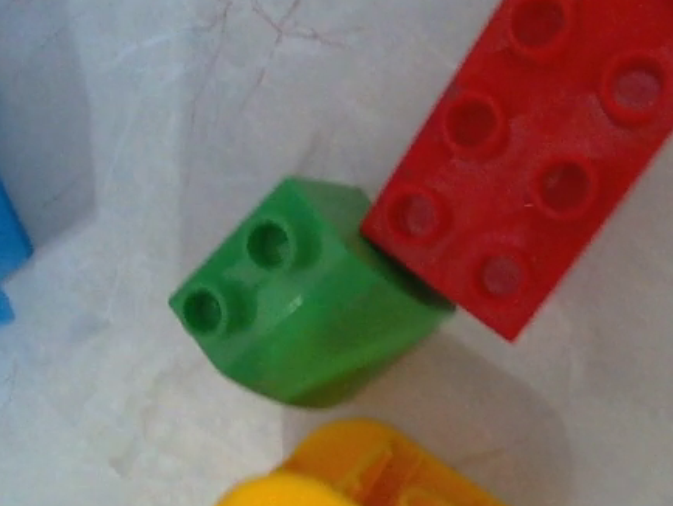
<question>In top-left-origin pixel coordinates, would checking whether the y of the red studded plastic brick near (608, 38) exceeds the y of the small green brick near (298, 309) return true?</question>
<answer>no</answer>
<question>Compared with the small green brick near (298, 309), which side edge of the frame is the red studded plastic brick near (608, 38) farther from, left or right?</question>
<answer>left</answer>
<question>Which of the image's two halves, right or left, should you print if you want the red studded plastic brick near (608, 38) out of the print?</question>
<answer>left</answer>
